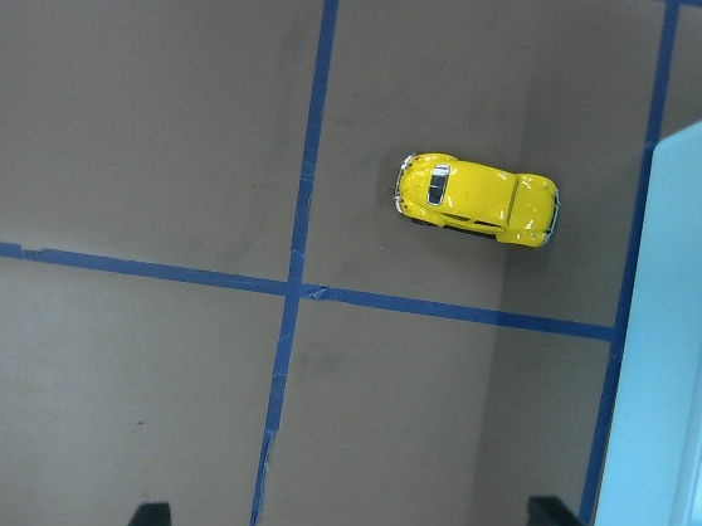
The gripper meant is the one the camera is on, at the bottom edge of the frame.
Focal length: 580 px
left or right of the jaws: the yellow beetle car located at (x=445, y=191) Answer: right
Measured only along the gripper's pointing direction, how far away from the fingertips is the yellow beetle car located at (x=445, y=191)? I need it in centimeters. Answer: 23.2
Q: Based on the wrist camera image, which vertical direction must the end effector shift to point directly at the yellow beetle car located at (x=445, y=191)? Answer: up
